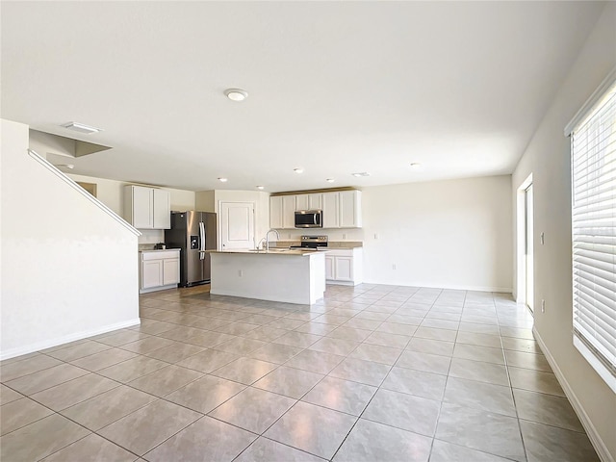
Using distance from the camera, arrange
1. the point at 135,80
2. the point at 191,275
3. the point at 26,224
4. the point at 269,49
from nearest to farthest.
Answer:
the point at 269,49
the point at 135,80
the point at 26,224
the point at 191,275

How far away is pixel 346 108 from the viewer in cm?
278

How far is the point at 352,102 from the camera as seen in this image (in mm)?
2658

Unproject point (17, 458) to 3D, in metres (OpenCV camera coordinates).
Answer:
(-1.54, 1.20, 1.68)

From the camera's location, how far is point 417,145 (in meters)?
3.96

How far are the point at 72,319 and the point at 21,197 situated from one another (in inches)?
54.7

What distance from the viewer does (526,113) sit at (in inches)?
114

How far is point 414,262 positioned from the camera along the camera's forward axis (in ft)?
22.5

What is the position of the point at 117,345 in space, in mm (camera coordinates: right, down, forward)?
(-2038, 1223, 3408)

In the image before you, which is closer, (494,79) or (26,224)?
(494,79)

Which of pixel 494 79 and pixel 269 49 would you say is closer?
pixel 269 49

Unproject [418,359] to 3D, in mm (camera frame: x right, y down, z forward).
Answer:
(1024, 1194, 2955)

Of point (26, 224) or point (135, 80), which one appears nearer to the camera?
point (135, 80)

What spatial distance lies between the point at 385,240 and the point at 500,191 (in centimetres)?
242

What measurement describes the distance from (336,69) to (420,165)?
3.32m

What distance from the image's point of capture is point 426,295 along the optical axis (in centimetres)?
581

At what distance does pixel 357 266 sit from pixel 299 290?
2.28 m

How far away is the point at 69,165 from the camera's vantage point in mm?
4926

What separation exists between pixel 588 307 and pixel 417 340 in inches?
72.1

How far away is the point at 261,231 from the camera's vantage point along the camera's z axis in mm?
8398

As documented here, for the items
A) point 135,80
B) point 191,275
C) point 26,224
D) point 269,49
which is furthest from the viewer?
point 191,275

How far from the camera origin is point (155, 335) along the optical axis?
372 cm

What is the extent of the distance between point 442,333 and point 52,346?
4246 millimetres
